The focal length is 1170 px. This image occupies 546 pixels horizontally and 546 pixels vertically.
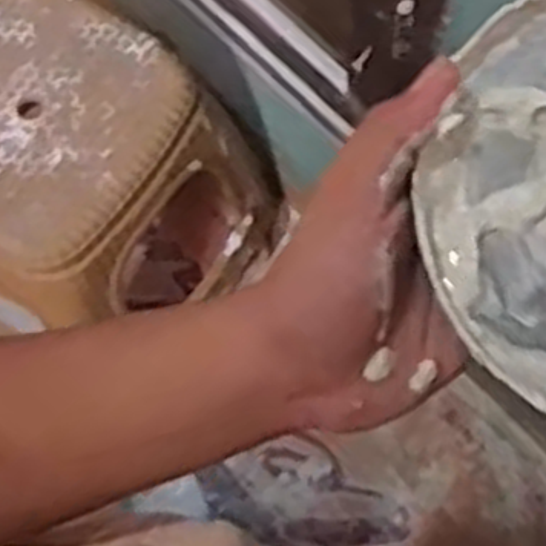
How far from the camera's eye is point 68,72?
1185 mm

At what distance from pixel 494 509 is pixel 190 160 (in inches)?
23.42

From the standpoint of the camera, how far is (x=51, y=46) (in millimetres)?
1195

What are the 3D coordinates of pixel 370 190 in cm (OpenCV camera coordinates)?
(3.0, -2.5, 36.0)

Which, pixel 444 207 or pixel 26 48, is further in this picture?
pixel 26 48

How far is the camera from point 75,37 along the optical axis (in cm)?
119.8

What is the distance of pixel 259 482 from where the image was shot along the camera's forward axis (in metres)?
1.471

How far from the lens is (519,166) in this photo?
387 millimetres

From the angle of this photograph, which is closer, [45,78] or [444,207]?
[444,207]

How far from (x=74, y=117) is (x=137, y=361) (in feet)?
2.643

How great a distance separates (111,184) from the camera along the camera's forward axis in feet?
3.784

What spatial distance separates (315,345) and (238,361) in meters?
0.028

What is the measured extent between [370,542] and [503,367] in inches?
44.07

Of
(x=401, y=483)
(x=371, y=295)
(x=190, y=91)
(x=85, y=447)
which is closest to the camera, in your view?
(x=371, y=295)

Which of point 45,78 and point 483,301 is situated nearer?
point 483,301

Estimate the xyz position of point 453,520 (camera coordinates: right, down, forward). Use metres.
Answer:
(0.223, 0.304, 1.459)

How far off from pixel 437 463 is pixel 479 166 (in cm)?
114.2

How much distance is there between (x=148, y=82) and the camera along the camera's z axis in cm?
117.0

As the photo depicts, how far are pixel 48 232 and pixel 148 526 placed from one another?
690 mm

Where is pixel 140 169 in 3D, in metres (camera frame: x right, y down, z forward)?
(-0.130, -0.102, 1.158)

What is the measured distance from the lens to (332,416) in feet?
1.326

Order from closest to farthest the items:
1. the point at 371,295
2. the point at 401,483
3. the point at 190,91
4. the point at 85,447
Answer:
1. the point at 371,295
2. the point at 85,447
3. the point at 190,91
4. the point at 401,483

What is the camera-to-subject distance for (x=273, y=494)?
146.8cm
